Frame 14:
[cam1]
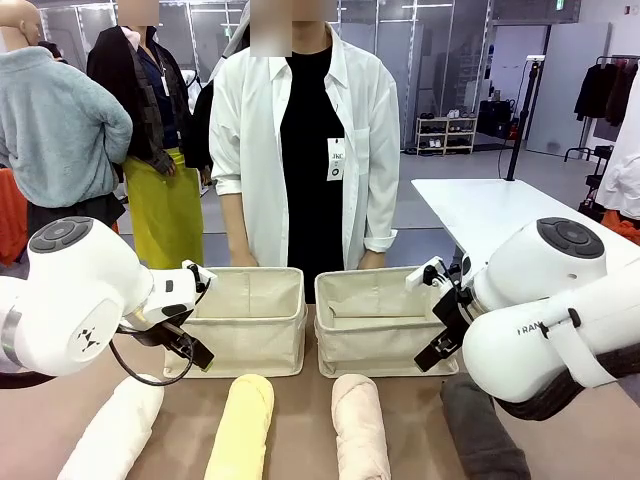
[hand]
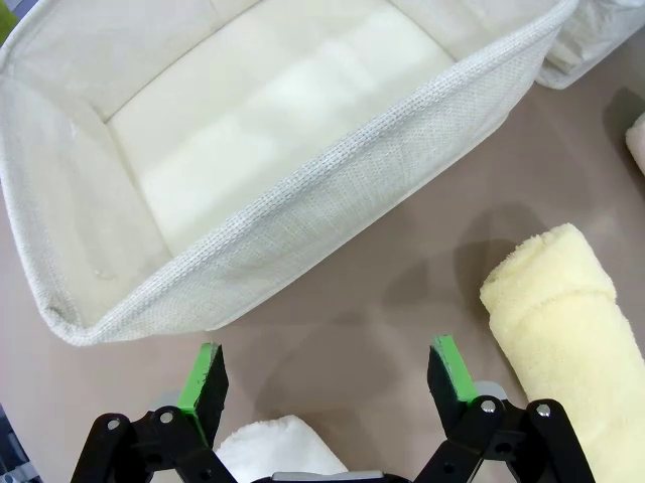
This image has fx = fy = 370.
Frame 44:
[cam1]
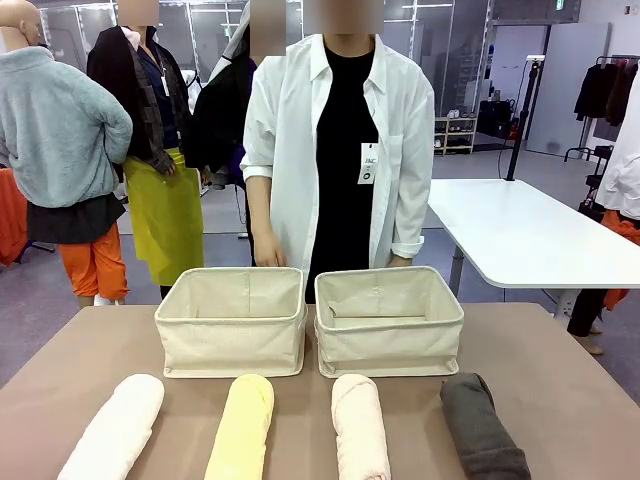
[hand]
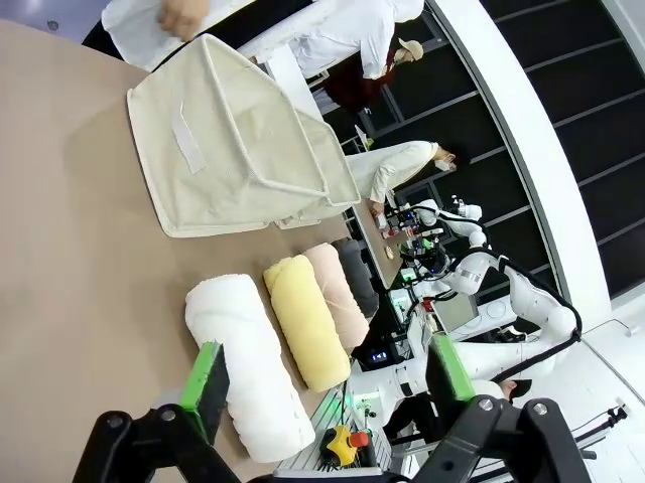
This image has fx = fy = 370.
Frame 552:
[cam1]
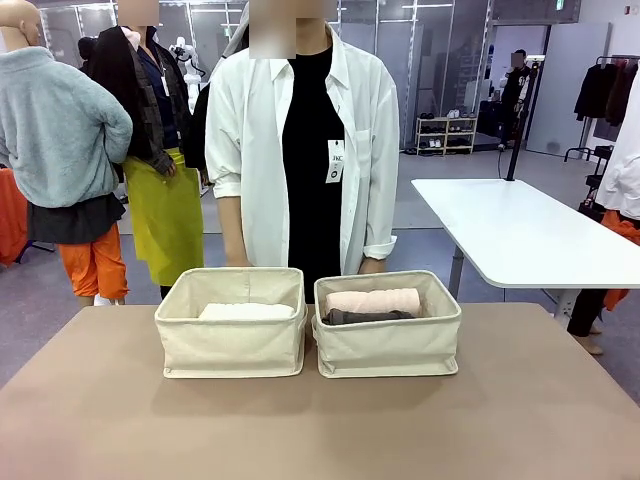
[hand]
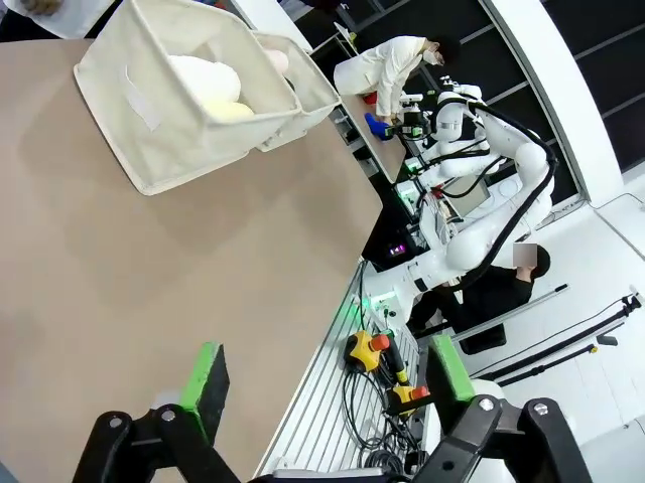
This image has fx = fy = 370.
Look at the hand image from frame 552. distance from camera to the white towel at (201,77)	47.5 cm
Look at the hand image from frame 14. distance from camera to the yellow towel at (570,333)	15.3 cm
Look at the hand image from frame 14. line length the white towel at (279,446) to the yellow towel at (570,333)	19.9 cm
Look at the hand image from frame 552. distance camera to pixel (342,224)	85.1 cm
